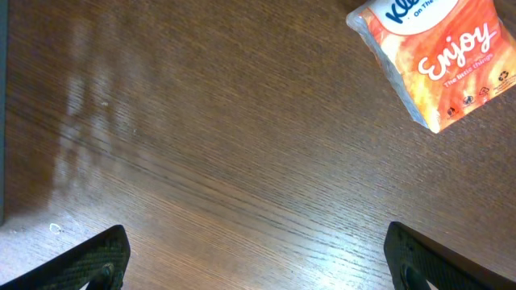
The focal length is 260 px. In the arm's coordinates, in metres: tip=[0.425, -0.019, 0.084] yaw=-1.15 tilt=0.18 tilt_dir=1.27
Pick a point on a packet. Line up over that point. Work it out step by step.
Packet: at (441, 43)
Where the gripper would land: (276, 151)
Gap right in the image ~ 0.074 m
Gap up in the image ~ 0.069 m
Image right, in the arm's axes = (cos(yaw), sin(yaw)) = (cos(-1.15), sin(-1.15)) = (0.408, -0.913)
Image up, in the arm's axes = (-sin(yaw), cos(yaw)) = (0.913, 0.408)
Move = gap right * image right + gap up * image up = 0.074 * (0.408, -0.913) + 0.069 * (0.913, 0.408) = (0.093, -0.039) m
Target = tip + move = (0.425, -0.019) + (0.093, -0.039) = (0.518, -0.058) m
Distance to move = sqrt(0.093**2 + (-0.039)**2) = 0.101 m
Lined up to begin with (within 0.02 m)? 0.101 >= 0.02, so no
